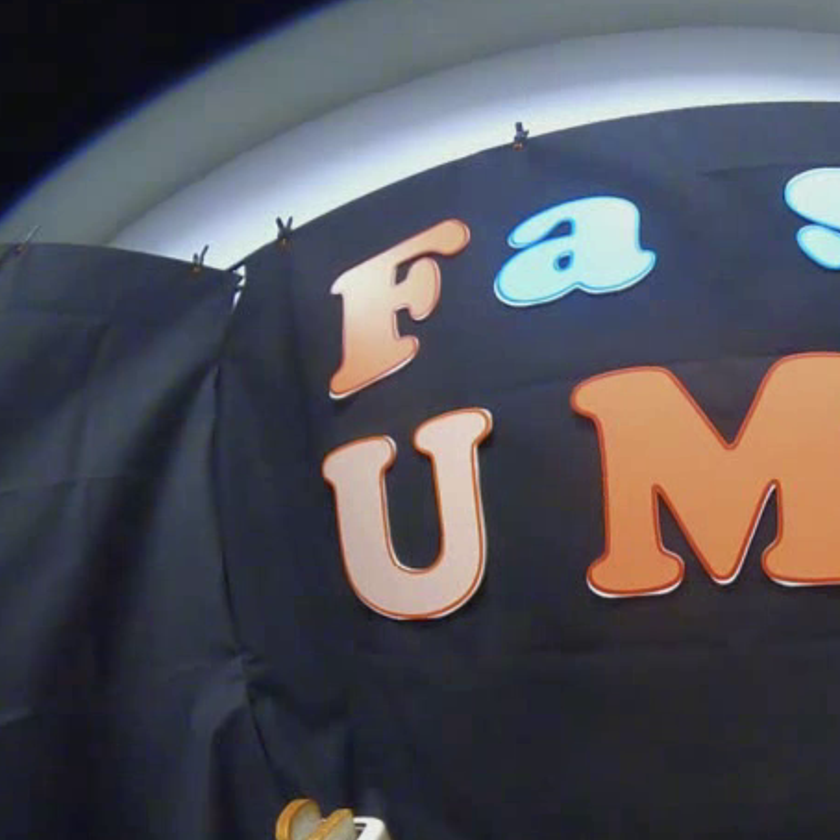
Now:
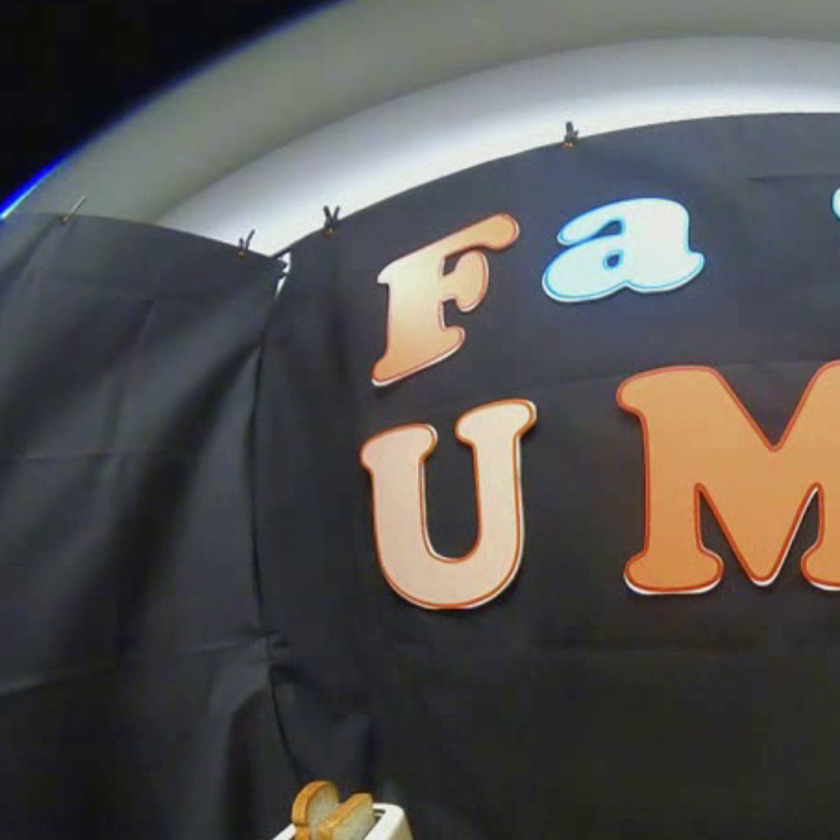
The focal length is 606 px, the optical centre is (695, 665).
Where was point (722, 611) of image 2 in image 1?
[686, 611]
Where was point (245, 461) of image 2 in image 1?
[210, 479]
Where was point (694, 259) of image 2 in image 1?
[646, 258]
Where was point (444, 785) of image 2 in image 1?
[425, 792]
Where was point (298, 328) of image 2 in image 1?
[255, 343]
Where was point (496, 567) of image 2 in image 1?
[461, 575]
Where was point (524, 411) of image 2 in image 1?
[480, 419]
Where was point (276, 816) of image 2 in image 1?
[261, 836]
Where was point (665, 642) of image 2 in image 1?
[631, 644]
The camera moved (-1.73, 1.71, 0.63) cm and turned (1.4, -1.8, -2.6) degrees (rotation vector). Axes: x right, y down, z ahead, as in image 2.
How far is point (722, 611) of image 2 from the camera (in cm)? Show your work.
Same point in image 1: (686, 611)
Lens distortion: small
Corrected for the turn = (686, 611) rotated by (-1.4, 1.8, 2.6) degrees = (707, 626)
Parallax in x = 707 - 722 = -15 px
Pixels from centre = 707 - 695 = 12 px
Depth = (focal length · move right - pixels from centre · move ahead) / parallax = (606 · (-1.73) - 12 · 0.63) / (-15) = (-1048.38 - 7.56) / (-15) = -1055.94 / (-15) = 70.4 cm
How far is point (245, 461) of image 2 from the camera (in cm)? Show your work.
Same point in image 1: (210, 479)
Lens distortion: too large to triangulate
Estimated depth ≈ 77.9 cm
